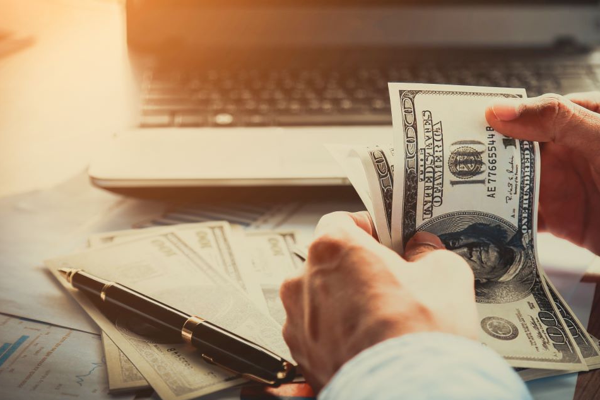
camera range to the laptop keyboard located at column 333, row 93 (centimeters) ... 56.0
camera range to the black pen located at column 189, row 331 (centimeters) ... 37.9
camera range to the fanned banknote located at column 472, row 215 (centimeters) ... 42.3
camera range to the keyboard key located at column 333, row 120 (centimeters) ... 53.1
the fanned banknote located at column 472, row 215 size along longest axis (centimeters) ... 16.9
